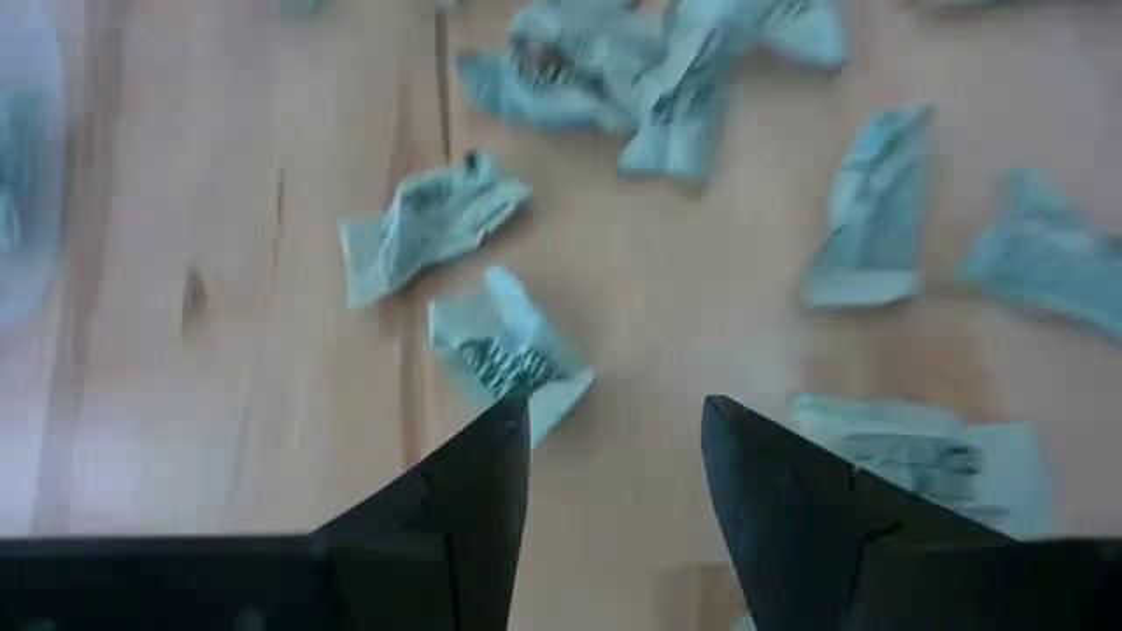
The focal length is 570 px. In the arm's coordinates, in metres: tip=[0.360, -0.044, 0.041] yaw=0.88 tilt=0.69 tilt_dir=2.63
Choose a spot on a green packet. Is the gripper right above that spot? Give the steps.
Green packet: pixel (500, 347)
Where the gripper would land: (627, 440)
Error right in the picture ≈ -0.031 m
Error up in the picture ≈ 0.024 m
Picture right, in the arm's axes = (cos(yaw), sin(yaw)) = (cos(0.88), sin(0.88)) = (0.637, 0.771)
Picture up, in the arm's axes = (-sin(yaw), cos(yaw)) = (-0.771, 0.637)
Move = error right · picture right + error up · picture up = -0.031 · (0.637, 0.771) + 0.024 · (-0.771, 0.637) = (-0.038, -0.009) m
Goal = tip + move = (0.360, -0.044) + (-0.038, -0.009) = (0.322, -0.053) m
Length of the move = √((-0.038)² + (-0.009)²) = 0.039 m
Lined up (within 0.02 m)? 0.039 ≥ 0.02, so no
